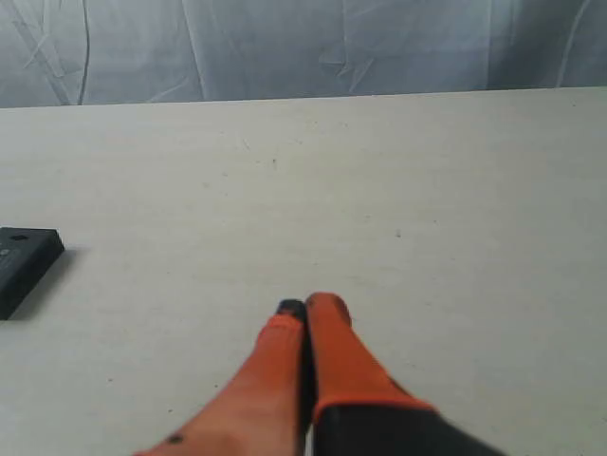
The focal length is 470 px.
The side of the gripper that the box near (25,262) is on is the left.
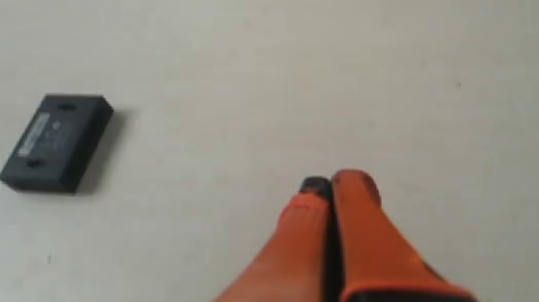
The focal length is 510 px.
The side of the gripper that the box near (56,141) is on is the left.
